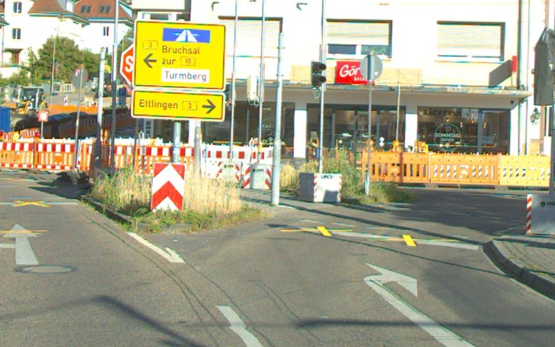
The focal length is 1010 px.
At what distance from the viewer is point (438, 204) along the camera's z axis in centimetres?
2358

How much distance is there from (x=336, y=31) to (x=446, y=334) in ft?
102

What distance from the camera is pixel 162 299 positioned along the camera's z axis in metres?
9.77

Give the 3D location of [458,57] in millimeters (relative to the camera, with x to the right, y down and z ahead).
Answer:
(6870, -4203, 38206)

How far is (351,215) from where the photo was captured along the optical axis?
19761 millimetres

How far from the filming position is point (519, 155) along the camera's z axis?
32.1m

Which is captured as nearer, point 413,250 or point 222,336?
point 222,336

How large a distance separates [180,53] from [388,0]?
20977 millimetres

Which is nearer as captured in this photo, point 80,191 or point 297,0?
point 80,191

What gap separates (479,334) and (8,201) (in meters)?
15.3

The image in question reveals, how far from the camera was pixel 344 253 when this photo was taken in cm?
1385

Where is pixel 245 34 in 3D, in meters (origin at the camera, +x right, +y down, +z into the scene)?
(-1.23, -5.14, 39.15)

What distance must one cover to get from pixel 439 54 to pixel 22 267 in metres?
28.6

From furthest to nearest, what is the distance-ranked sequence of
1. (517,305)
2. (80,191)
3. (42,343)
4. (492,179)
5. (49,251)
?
(492,179)
(80,191)
(49,251)
(517,305)
(42,343)

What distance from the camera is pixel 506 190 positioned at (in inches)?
1234

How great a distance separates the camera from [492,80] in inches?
1491

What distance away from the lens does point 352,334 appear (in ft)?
27.3

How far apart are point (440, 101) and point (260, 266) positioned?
26878mm

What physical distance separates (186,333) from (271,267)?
3.94 m

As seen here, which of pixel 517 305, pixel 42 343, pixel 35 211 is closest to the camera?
pixel 42 343

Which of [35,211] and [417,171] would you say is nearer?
[35,211]

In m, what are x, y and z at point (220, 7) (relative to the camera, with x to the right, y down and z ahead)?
(-2.22, -6.13, 38.99)

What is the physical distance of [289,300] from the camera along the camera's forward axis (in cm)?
985
